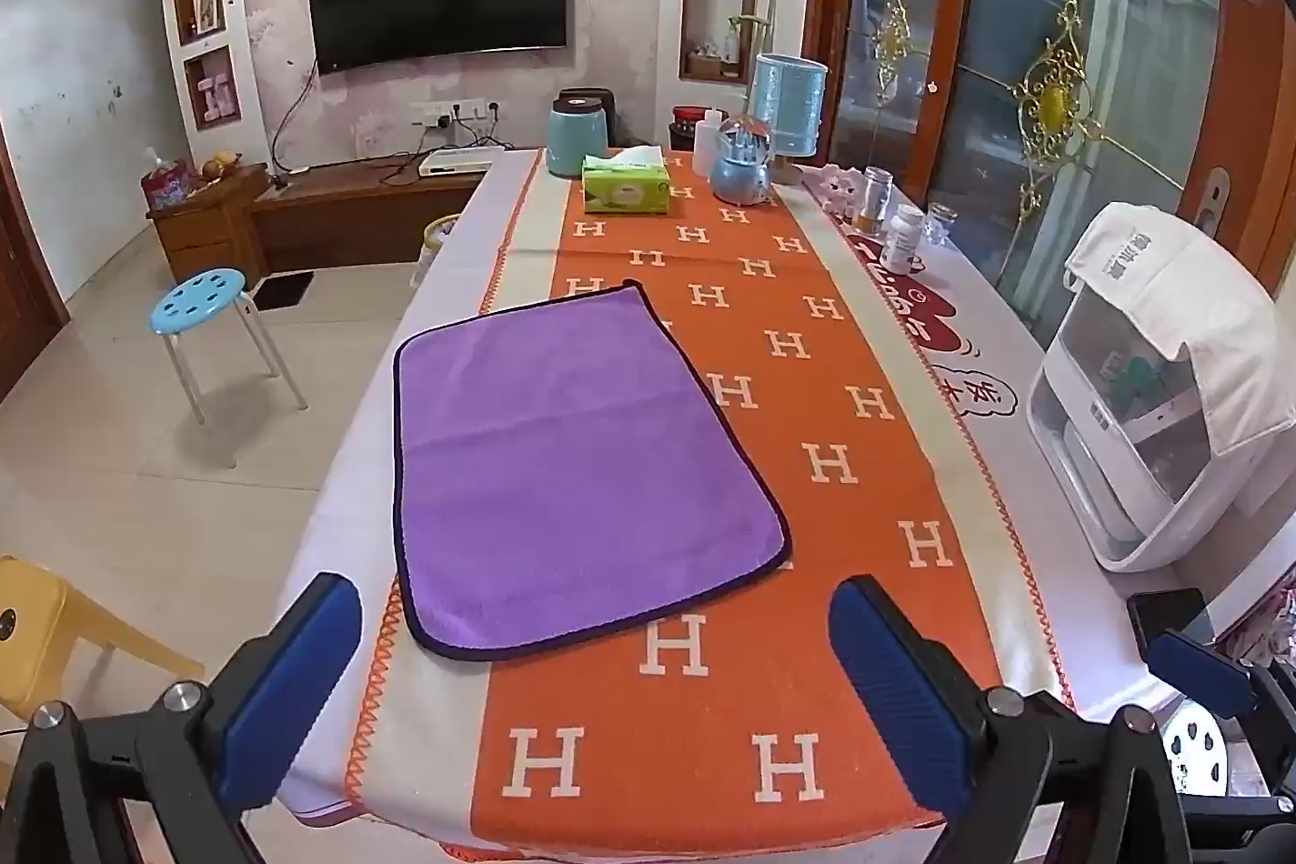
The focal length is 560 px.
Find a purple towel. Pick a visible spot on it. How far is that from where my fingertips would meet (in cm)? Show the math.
Where the fingertips would meet: pixel (589, 566), depth: about 13.1 cm
Purple towel: pixel (574, 487), depth: about 43.8 cm
Forward = object depth - fingertip depth = 43.8 - 13.1 = 30.7 cm
Right of the fingertips: about -1.2 cm
Down from the fingertips: about 1.8 cm
Total distance = sqrt(forward^2 + right^2 + down^2) = sqrt(30.7^2 + (-1.2)^2 + 1.8^2) = 30.8 cm
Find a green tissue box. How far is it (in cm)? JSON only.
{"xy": [615, 188], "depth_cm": 79.5}
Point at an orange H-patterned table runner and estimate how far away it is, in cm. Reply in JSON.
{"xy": [710, 729], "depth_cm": 30.3}
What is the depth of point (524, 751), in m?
0.293
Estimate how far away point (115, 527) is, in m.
1.230
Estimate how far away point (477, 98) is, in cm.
208.1
